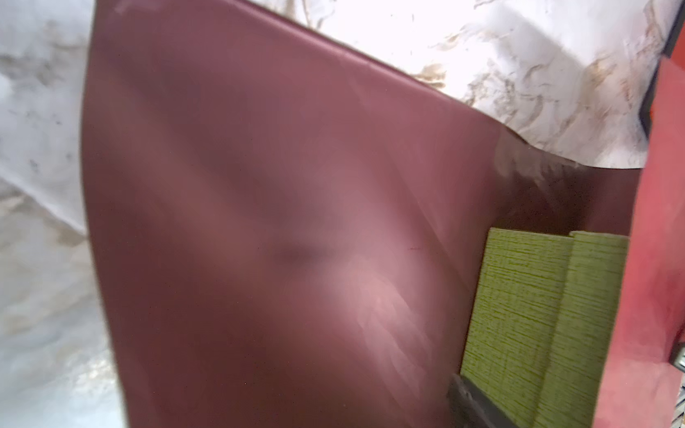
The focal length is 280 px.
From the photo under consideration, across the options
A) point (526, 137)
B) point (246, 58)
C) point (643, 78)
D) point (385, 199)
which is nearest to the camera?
point (246, 58)

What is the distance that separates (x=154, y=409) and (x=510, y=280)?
19.6cm

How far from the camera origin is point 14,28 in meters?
0.08

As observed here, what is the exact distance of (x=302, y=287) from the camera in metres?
0.13

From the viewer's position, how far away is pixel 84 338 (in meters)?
0.09

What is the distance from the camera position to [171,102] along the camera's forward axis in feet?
0.34

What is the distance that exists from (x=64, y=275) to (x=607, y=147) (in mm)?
388

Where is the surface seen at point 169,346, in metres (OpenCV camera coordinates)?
(-0.069, 0.049, 0.104)

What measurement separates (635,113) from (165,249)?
411 mm

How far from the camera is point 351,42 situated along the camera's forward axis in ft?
0.44

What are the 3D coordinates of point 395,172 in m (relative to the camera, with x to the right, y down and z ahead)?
(0.028, -0.020, 0.151)

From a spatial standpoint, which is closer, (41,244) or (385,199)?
(41,244)

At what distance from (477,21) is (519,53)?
4.4 centimetres

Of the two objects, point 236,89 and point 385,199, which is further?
point 385,199

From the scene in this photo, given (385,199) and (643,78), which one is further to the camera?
(643,78)

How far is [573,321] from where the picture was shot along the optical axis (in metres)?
0.14

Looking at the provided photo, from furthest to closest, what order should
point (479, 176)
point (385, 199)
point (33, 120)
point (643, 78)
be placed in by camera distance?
point (643, 78)
point (479, 176)
point (385, 199)
point (33, 120)

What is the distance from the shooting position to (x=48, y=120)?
0.09 meters

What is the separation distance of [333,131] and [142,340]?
0.369 feet

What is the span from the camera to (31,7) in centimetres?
8.5

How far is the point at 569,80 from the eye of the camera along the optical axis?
224 mm

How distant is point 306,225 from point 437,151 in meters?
0.09

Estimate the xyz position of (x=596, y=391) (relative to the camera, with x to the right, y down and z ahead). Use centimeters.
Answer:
(11.9, 7.8, 12.4)
